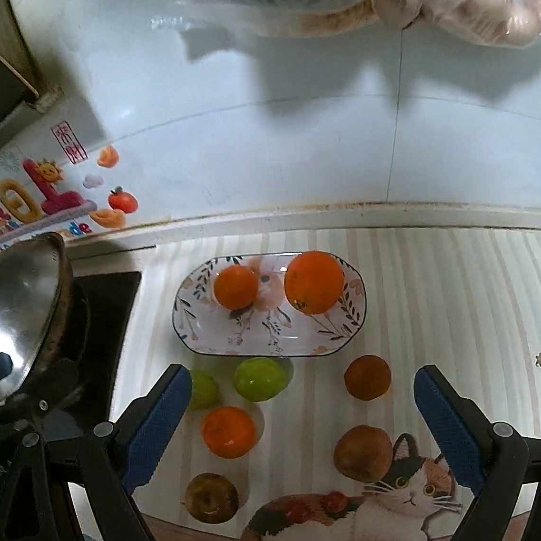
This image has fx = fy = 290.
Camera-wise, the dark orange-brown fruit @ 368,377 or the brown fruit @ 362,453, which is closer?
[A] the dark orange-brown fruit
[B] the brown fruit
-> B
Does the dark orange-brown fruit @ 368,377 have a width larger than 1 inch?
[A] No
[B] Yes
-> B
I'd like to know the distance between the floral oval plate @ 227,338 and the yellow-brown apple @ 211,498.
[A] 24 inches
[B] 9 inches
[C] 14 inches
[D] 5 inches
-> B
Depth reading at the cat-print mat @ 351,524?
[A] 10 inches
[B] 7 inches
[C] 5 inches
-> A
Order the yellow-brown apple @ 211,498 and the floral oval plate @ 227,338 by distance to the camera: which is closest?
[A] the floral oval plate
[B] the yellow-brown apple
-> B
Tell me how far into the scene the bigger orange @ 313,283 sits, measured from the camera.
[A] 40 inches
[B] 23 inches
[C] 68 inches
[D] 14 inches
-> D
